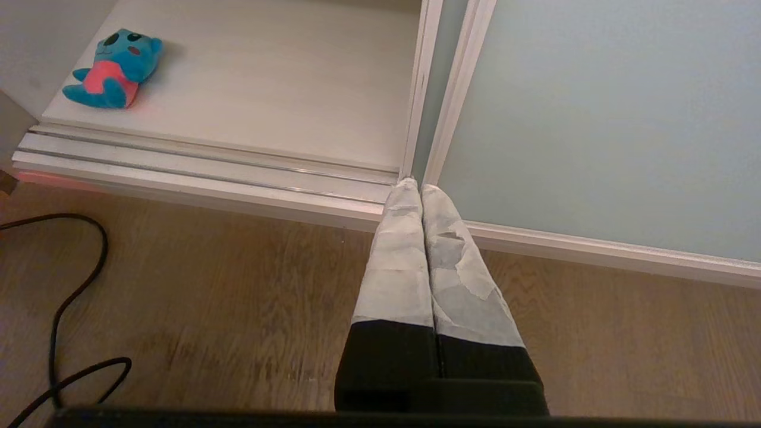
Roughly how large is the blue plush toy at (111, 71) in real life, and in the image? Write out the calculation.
Real size ≈ 16.0 cm
Edge pixels: (89, 105), (139, 33)
Apparent size = √((139 − 89)² + (105 − 33)²) = 88 px
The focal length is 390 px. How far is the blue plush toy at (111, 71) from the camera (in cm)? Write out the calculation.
Distance from the camera = focal length × real size ÷ apparent size = 390 × 16.0 ÷ 88 = 70.9 cm
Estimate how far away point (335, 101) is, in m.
0.757
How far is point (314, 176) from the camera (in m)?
0.701
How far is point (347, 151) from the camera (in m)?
0.713
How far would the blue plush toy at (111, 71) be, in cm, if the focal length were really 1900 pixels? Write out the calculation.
Distance from the camera = focal length × real size ÷ apparent size = 1900 × 16.0 ÷ 88 = 345.5 cm
